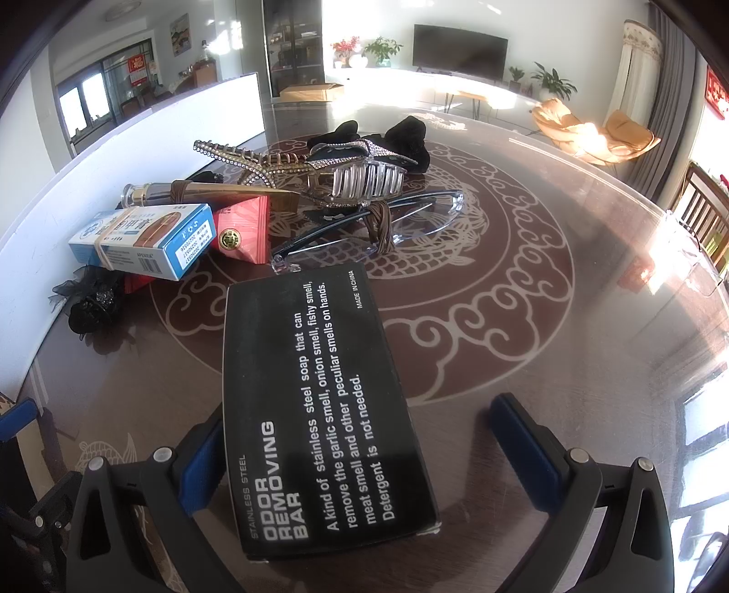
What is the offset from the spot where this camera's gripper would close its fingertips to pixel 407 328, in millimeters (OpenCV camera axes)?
(18, -29, 7)

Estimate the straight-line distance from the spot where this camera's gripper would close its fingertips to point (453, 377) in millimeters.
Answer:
39

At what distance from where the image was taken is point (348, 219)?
0.480 feet

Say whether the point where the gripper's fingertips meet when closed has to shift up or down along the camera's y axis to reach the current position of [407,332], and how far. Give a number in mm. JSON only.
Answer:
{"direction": "up", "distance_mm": 27}

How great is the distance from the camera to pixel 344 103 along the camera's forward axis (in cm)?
43.9

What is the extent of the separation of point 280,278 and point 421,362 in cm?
7.2

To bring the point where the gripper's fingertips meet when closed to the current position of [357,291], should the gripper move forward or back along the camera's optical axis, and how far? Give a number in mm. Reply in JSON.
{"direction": "back", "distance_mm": 24}

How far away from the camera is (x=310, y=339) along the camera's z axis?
0.09 metres

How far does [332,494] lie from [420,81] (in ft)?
9.59

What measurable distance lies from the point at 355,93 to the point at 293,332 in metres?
3.16

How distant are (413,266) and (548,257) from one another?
105 mm

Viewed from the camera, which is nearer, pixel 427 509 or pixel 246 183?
pixel 427 509

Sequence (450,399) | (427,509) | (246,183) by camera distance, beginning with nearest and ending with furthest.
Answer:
(427,509) < (450,399) < (246,183)

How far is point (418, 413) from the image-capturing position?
11.1 cm

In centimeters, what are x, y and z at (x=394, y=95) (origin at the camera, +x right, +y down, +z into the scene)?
(24.9, -213.6, 213.8)

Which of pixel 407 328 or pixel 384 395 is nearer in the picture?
pixel 384 395

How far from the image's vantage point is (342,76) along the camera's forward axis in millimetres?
2171

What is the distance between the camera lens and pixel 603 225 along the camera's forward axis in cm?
20.7

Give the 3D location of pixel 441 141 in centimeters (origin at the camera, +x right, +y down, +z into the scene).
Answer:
(9.1, -21.5, 29.7)

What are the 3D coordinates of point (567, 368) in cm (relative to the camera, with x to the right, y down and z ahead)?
(10.6, 3.0, 12.0)

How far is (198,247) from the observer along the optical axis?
0.13 m

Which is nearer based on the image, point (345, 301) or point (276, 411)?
point (276, 411)

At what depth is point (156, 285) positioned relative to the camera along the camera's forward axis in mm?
156

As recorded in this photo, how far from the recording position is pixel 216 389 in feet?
0.38

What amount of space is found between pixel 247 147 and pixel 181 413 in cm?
33.6

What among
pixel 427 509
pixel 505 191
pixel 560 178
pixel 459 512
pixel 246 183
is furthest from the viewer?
pixel 560 178

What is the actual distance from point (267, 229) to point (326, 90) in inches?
112.44
